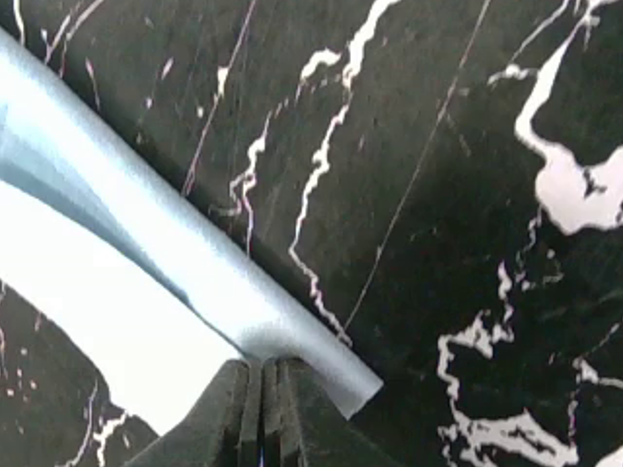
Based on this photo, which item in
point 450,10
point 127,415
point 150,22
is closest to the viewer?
point 450,10

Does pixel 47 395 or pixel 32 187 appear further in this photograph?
pixel 47 395

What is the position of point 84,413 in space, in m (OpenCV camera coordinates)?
(-0.057, 0.046, 0.189)

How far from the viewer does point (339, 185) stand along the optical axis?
135 millimetres

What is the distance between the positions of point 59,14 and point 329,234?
7.2 centimetres

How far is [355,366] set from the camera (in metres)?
0.142

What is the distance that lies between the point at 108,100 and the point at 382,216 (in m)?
0.063

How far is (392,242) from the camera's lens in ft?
0.437

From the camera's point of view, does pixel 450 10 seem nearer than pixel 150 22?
Yes

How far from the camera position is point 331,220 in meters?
0.138

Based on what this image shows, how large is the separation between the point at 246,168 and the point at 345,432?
0.197ft

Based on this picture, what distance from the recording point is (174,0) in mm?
140

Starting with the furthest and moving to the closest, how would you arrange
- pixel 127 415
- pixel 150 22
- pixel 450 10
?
1. pixel 127 415
2. pixel 150 22
3. pixel 450 10

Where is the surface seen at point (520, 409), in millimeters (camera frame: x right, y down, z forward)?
(36, 30, 130)

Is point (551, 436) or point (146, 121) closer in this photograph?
point (551, 436)

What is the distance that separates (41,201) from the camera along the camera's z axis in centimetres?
15.8

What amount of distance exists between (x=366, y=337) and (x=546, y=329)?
0.107 ft

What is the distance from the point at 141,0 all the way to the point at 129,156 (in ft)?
0.097

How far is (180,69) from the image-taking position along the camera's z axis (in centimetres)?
14.4

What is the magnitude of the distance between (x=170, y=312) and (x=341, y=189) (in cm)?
4.7

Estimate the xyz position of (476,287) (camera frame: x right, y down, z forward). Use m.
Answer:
(0.027, 0.009, 0.128)

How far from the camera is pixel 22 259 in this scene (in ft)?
0.566

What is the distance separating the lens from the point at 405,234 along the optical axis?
13.2 centimetres
